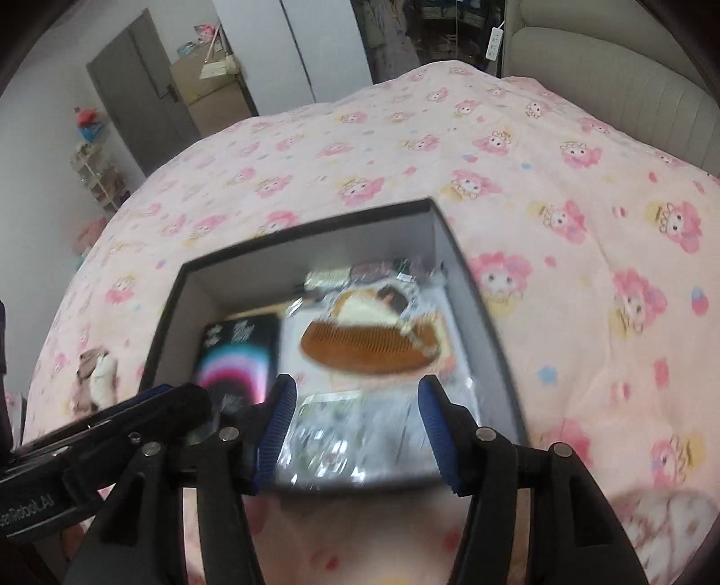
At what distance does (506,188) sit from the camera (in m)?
0.361

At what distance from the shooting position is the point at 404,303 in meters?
0.259

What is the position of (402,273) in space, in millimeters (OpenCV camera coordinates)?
(48, -36, 283)

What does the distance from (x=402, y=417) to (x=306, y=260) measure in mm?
191

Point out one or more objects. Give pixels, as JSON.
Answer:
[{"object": "small plush toy", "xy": [97, 373]}]

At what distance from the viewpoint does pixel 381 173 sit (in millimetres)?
460

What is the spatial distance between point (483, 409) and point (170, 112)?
283.5 centimetres

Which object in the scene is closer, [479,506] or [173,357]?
[479,506]

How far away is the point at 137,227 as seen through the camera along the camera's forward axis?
57.4 cm

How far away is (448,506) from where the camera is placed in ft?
0.547

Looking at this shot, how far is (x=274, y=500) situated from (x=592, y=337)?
34.8 centimetres

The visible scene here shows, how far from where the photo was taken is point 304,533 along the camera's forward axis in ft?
0.567

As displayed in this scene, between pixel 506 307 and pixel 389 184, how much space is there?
0.288 meters

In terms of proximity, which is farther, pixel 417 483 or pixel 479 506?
pixel 417 483

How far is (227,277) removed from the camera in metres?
0.309

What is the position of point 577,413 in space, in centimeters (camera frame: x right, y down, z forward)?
(20.0, 9.5, 17.8)

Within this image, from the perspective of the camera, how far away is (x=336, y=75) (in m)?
1.256
